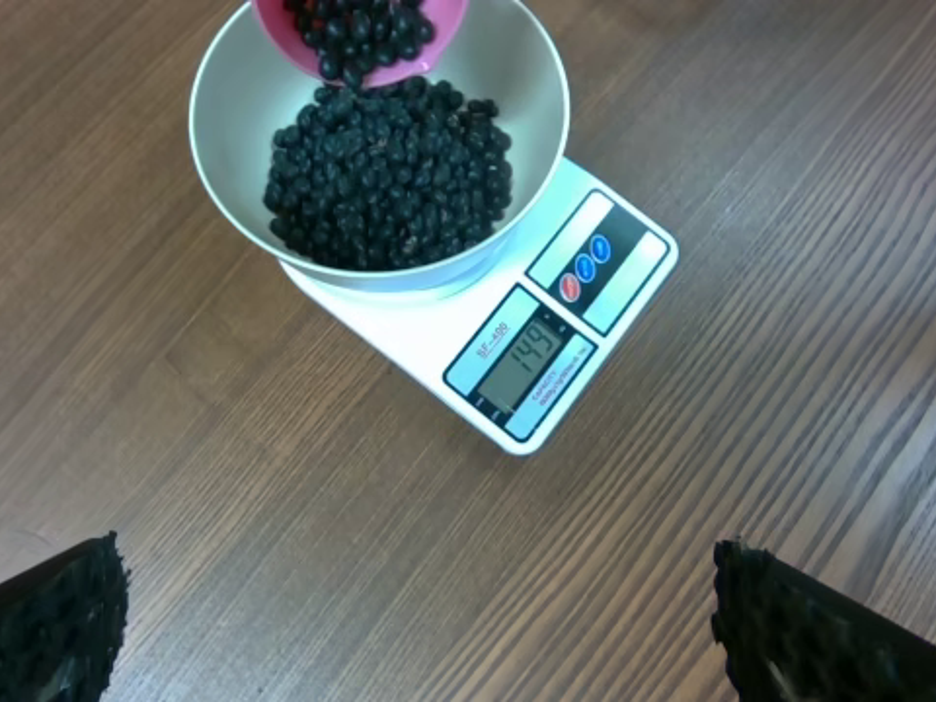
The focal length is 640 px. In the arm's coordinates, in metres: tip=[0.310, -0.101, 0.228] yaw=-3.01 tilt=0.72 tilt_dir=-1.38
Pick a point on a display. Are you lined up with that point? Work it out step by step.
Display: pixel (515, 371)
Going straight down, the gripper lands at: (453, 540)
Offset right in the image ≈ 0.032 m
Offset up in the image ≈ 0.085 m
Image right, in the arm's axes = (cos(yaw), sin(yaw)) = (cos(-3.01), sin(-3.01)) = (-0.991, -0.131)
Image up, in the arm's axes = (-sin(yaw), cos(yaw)) = (0.131, -0.991)
Move = offset right · image right + offset up · image up = 0.032 · (-0.991, -0.131) + 0.085 · (0.131, -0.991) = (-0.021, -0.088) m
Goal = tip + move = (0.310, -0.101) + (-0.021, -0.088) = (0.289, -0.189) m
Distance to move = √((-0.021)² + (-0.088)²) = 0.090 m
Lined up (within 0.02 m)? 0.090 ≥ 0.02, so no
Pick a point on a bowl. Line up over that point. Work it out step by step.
Bowl: pixel (502, 67)
Going straight down, the gripper lands at: (453, 540)
Offset right in the image ≈ 0.026 m
Offset up in the image ≈ 0.233 m
Image right, in the arm's axes = (cos(yaw), sin(yaw)) = (cos(-3.01), sin(-3.01)) = (-0.991, -0.131)
Image up, in the arm's axes = (-sin(yaw), cos(yaw)) = (0.131, -0.991)
Move = offset right · image right + offset up · image up = 0.026 · (-0.991, -0.131) + 0.233 · (0.131, -0.991) = (0.005, -0.234) m
Goal = tip + move = (0.310, -0.101) + (0.005, -0.234) = (0.315, -0.335) m
Distance to move = √(0.005² + (-0.234)²) = 0.234 m
Lined up before moving (within 0.02 m)? 0.234 ≥ 0.02, so no
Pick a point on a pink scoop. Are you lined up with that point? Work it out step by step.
Pink scoop: pixel (281, 32)
Going straight down, the gripper lands at: (453, 540)
Offset right in the image ≈ -0.083 m
Offset up in the image ≈ 0.242 m
Image right, in the arm's axes = (cos(yaw), sin(yaw)) = (cos(-3.01), sin(-3.01)) = (-0.991, -0.131)
Image up, in the arm's axes = (-sin(yaw), cos(yaw)) = (0.131, -0.991)
Move = offset right · image right + offset up · image up = -0.083 · (-0.991, -0.131) + 0.242 · (0.131, -0.991) = (0.114, -0.229) m
Goal = tip + move = (0.310, -0.101) + (0.114, -0.229) = (0.424, -0.330) m
Distance to move = √(0.114² + (-0.229)²) = 0.256 m
Lined up (within 0.02 m)? 0.256 ≥ 0.02, so no
